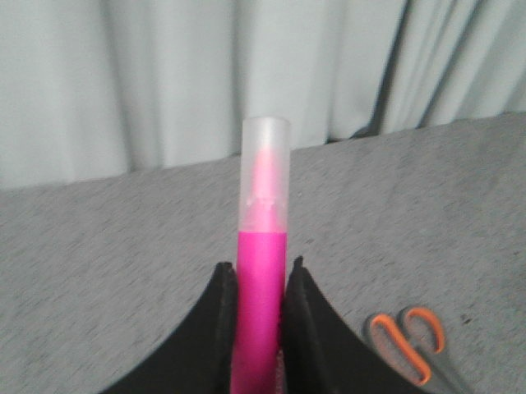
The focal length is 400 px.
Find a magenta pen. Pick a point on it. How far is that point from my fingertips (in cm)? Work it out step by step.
Where the fingertips would meet: pixel (262, 295), depth ~ 11.6 cm
Magenta pen: pixel (261, 272), depth ~ 10.7 cm
Ahead = object depth - fingertip depth = 10.7 - 11.6 = -0.9 cm
Right of the fingertips ~ 0.0 cm
Down from the fingertips ~ -0.9 cm
Straight-line distance = sqrt(ahead**2 + right**2 + down**2) = sqrt((-0.9)**2 + 0.0**2 + (-0.9)**2) = 1.3 cm
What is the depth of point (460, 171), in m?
0.589
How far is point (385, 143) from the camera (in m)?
0.626
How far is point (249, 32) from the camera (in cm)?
46.6
